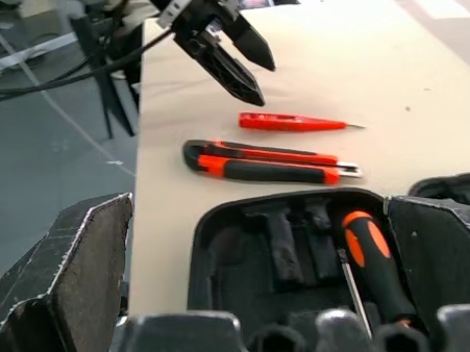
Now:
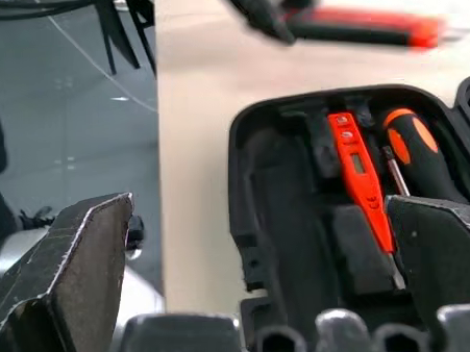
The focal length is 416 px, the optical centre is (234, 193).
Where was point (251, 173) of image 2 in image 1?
[213, 273]
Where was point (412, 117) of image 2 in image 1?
[367, 220]
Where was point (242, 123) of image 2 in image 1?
[207, 223]
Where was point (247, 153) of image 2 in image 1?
[210, 253]
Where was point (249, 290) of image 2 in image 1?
out of view
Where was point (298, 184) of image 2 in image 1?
[258, 283]
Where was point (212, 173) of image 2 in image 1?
[178, 268]
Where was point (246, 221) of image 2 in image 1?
hidden
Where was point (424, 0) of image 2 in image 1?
[386, 100]
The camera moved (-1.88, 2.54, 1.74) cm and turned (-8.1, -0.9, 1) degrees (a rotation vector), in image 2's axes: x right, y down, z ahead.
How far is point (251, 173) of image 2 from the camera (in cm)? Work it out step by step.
Same point in image 1: (213, 273)
Lens distortion: small
With the camera's turn undone = (213, 273) rotated by (8.1, 0.9, -1) degrees = (221, 213)
Parallax in y = 213 - 173 = 40 px
Pixels from centre = 213 - 193 = 20 px
Depth = (focal length * move down - pixels from centre * move ahead) / parallax = (416 * 2.54 - 20 * 1.74) / 40 = (1056.64 - 34.8) / 40 = 1021.84 / 40 = 25.5 cm
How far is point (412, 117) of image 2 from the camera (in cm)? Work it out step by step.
Same point in image 1: (367, 220)
Lens distortion: small
With the camera's turn undone = (367, 220) rotated by (8.1, 0.9, -1) degrees = (374, 159)
Parallax in y = 159 - 117 = 42 px
Pixels from centre = 159 - 193 = -34 px
Depth = (focal length * move down - pixels from centre * move ahead) / parallax = (416 * 2.54 - (-34) * 1.74) / 42 = (1056.64 - (-59.16)) / 42 = 1115.8 / 42 = 26.6 cm
